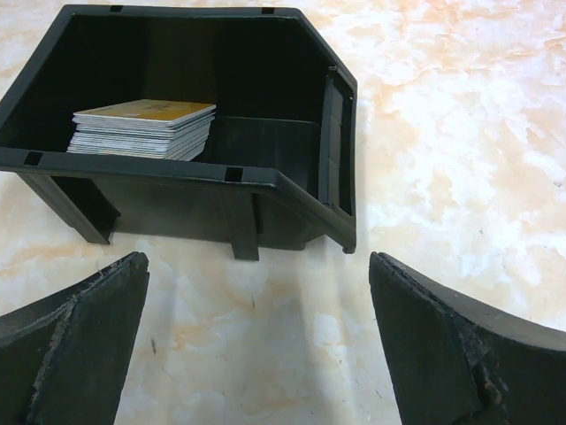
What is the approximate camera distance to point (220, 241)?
22.1 cm

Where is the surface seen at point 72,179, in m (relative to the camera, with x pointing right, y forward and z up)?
(-0.097, 0.168, 0.015)

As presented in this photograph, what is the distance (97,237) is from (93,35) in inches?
4.75

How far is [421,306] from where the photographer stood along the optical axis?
0.104 meters

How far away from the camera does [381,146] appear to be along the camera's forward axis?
261mm

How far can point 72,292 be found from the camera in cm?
9.8

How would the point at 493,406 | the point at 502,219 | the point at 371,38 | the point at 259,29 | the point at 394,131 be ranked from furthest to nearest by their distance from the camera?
the point at 371,38
the point at 394,131
the point at 502,219
the point at 259,29
the point at 493,406

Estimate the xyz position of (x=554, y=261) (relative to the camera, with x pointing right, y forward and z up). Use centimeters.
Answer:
(14.9, 21.8, -2.7)

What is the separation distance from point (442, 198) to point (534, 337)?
17.3 cm

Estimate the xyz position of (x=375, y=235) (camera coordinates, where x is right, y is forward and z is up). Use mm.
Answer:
(53, 226, -14)

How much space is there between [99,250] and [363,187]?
0.166m

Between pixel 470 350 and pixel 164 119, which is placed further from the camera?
pixel 164 119

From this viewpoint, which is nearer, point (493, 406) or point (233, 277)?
point (493, 406)

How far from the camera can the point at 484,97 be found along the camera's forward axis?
28.4cm

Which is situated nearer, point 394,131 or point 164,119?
point 164,119

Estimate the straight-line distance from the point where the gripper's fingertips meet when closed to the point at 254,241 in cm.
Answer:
4.6

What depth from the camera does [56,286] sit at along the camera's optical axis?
0.208 meters

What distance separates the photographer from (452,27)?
327 millimetres

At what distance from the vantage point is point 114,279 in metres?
0.112

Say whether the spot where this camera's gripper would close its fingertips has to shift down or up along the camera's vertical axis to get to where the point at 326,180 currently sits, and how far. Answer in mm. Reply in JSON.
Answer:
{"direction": "up", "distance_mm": 35}

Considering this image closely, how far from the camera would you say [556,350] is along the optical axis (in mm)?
65

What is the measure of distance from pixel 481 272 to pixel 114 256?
0.681ft

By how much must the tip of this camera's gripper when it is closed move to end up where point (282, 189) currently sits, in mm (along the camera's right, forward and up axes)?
(10, 3, 28)

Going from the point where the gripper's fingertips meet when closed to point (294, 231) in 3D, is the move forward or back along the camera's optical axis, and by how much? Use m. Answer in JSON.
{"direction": "forward", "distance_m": 0.045}

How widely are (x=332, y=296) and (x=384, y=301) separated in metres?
0.076

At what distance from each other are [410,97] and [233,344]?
0.696 ft

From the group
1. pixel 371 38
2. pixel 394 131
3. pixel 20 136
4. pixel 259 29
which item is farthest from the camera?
pixel 371 38
